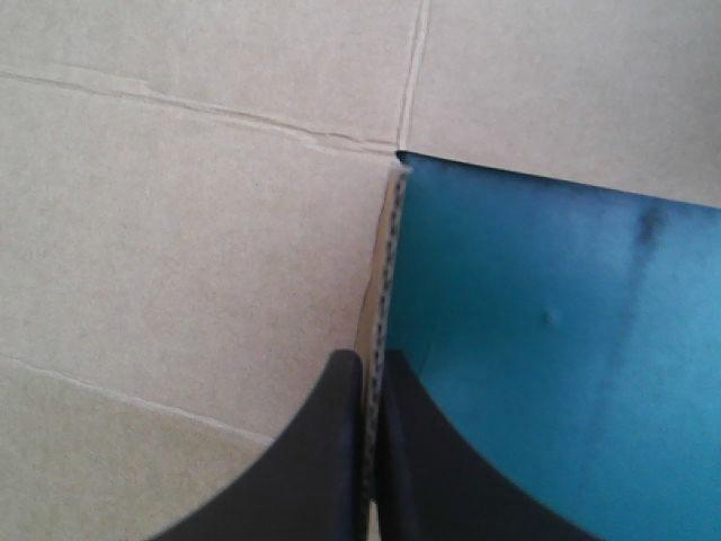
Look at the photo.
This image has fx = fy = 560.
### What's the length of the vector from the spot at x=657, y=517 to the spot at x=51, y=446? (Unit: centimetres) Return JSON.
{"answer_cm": 21.1}

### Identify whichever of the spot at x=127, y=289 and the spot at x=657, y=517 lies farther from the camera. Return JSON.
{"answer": "spot at x=127, y=289"}

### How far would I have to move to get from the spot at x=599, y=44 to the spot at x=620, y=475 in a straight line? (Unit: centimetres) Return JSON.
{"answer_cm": 12.5}

